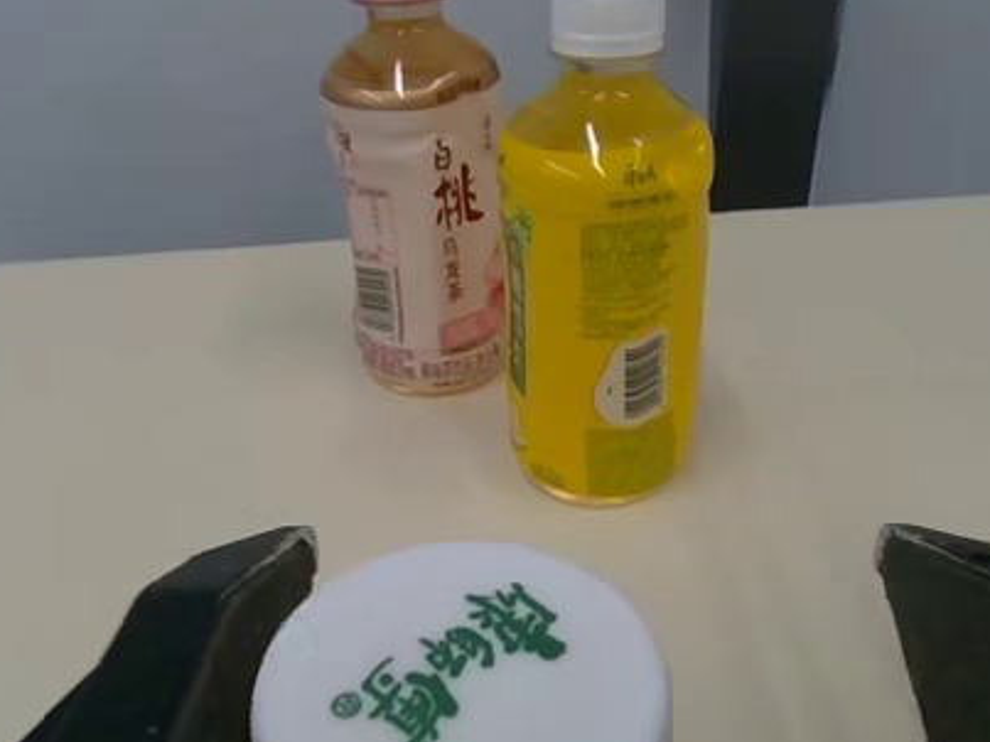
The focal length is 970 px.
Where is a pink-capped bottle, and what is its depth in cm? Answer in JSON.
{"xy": [409, 89], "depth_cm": 30.4}
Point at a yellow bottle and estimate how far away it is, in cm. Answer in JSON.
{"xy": [605, 158], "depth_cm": 24.6}
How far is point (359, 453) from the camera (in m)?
0.341
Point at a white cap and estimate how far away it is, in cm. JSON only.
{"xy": [463, 699], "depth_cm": 6.6}
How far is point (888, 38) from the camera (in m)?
0.600
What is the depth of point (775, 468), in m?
0.327
